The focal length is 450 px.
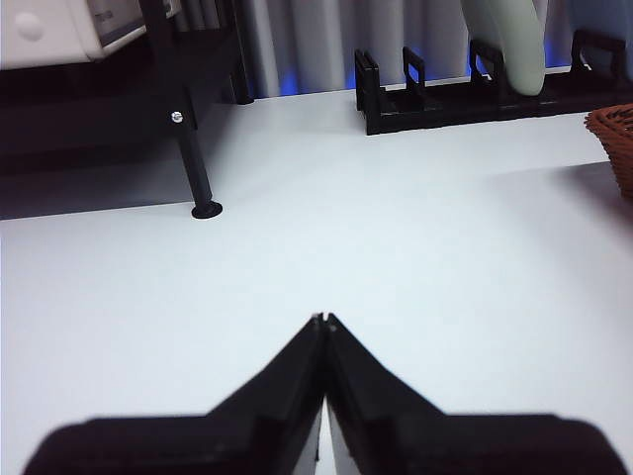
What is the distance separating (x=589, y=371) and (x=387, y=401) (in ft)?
0.665

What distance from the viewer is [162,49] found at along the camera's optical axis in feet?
1.102

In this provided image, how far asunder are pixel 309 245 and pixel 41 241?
24.0cm

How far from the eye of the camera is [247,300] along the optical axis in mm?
305

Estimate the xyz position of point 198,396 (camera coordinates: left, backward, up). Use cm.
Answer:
(6.8, -24.3, -8.5)

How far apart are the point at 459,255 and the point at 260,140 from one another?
332mm

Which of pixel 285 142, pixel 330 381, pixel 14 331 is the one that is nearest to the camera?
pixel 330 381

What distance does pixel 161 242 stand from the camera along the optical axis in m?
0.378

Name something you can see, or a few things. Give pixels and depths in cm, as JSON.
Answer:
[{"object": "black dish rack", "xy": [474, 94], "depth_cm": 59.0}]

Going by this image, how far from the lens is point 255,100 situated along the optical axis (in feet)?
2.398

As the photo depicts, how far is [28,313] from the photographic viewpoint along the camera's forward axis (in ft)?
1.030

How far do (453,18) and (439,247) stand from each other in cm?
51.4

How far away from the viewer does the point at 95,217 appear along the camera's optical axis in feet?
1.406

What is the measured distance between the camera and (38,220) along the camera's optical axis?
1.419 feet

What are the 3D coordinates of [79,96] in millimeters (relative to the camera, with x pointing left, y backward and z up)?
(191, -352, 111)

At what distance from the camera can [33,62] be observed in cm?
34.3

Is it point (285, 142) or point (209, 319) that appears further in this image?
point (285, 142)

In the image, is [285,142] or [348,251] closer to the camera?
[348,251]
